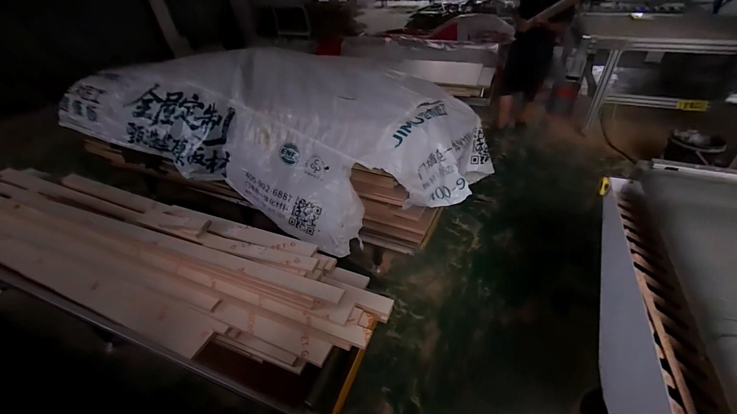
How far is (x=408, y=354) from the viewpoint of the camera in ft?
5.205

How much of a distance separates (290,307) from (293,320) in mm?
54

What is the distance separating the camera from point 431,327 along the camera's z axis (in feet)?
5.476

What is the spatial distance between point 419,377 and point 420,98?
1.296 metres

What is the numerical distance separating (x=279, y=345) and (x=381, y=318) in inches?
15.18

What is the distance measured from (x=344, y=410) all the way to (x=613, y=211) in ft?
4.275

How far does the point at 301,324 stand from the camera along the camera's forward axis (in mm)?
1123

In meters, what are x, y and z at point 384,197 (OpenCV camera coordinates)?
(0.079, -0.044, 1.584)

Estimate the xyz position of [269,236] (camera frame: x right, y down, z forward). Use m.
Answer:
(-0.414, 0.122, 1.371)

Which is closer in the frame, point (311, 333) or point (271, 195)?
point (311, 333)

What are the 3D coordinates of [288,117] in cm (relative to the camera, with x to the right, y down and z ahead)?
(-38.5, -43.0, 158.3)

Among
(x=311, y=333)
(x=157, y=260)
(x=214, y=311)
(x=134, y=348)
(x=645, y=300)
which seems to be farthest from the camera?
(x=134, y=348)

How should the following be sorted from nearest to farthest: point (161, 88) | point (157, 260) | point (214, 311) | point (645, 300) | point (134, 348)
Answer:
point (645, 300) → point (214, 311) → point (157, 260) → point (134, 348) → point (161, 88)

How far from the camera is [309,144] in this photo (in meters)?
1.543

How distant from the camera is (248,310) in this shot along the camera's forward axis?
1167mm

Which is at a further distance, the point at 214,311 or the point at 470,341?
the point at 470,341

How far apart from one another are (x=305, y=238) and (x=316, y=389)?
0.672 metres

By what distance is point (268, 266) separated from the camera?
1.145m

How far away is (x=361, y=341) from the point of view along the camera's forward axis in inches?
39.90

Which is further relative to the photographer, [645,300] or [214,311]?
[214,311]

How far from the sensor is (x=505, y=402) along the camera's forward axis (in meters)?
1.441

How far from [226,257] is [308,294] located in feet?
1.153

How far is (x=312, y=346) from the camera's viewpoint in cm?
107.1
